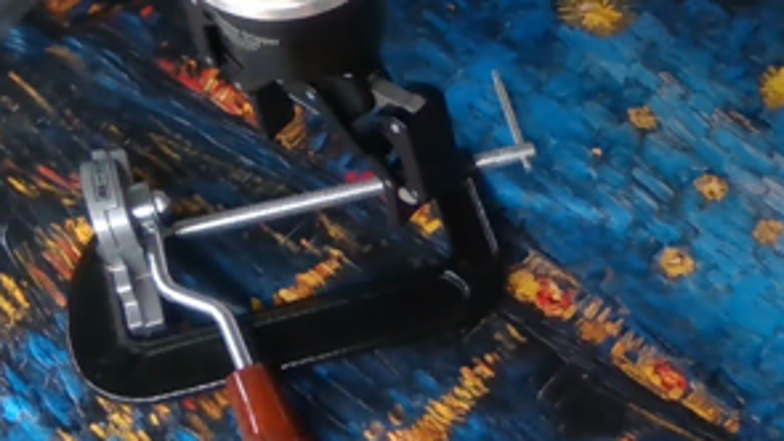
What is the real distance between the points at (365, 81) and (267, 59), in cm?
4.8
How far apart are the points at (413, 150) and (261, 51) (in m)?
0.078
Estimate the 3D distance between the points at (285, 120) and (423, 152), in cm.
13.7
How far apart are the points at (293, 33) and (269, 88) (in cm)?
13.5
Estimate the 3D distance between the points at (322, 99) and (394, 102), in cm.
3.9
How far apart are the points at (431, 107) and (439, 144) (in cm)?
2.4
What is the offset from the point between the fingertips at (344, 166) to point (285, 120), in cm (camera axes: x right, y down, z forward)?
-3.3, -2.5, 1.2
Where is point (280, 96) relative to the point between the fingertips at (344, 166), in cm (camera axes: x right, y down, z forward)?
-3.3, -3.6, -0.4
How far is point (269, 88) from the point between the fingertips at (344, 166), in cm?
5.4
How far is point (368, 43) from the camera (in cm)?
53.3
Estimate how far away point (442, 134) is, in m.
0.561
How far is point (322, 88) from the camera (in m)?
0.557
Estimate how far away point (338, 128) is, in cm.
57.0
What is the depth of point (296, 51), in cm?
51.2
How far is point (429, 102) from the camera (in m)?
0.542
